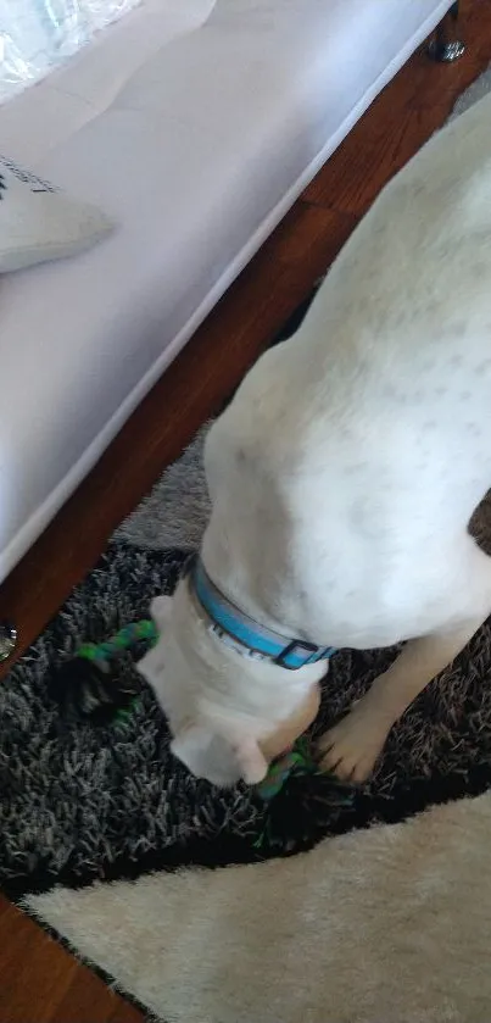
### Let me know the depth of the rope toy located at 124,701.
1.55 metres.

### Can you tell how far the blue collar is from the camera?
1.22 metres.

### Need the camera-distance difference: the surface at 350,857 minus the surface at 229,755.
0.25 metres.

### Give me the depth of the surface at 364,7.
1.76 metres.

### What's the distance from my viewpoint to the surface at 224,352?
1.94 metres.

